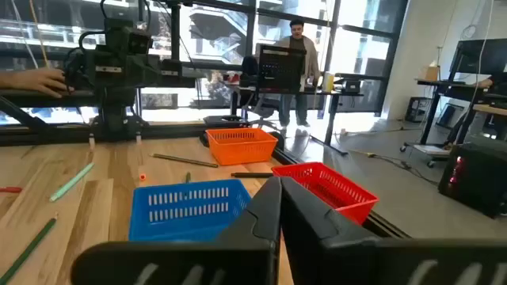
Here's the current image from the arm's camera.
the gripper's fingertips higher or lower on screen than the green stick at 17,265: higher
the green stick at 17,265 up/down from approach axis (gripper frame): down by 17 cm
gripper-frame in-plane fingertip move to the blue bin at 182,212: left by 12 cm / down by 17 cm
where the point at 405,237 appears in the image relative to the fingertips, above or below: below
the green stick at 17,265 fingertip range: 34 cm
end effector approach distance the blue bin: 22 cm
